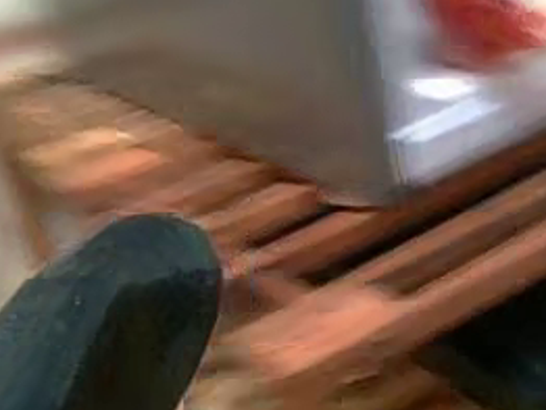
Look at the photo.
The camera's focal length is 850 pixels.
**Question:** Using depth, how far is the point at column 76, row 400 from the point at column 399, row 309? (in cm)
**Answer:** 23.8 centimeters.

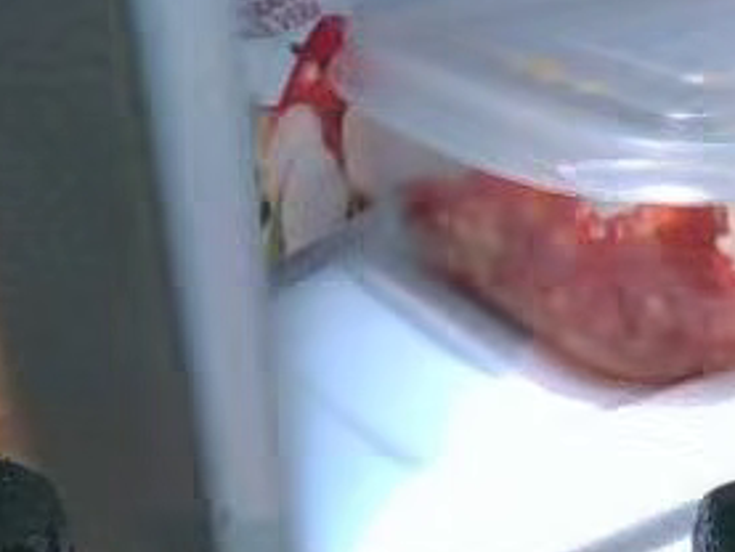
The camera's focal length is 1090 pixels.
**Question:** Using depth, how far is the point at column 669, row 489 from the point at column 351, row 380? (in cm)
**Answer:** 6.8 centimeters.

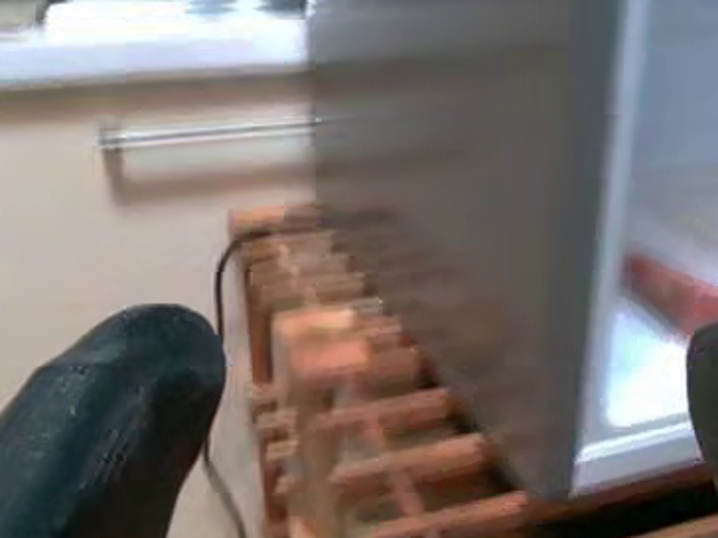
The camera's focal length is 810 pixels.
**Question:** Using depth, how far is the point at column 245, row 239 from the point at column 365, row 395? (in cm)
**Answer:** 27.7 centimeters.

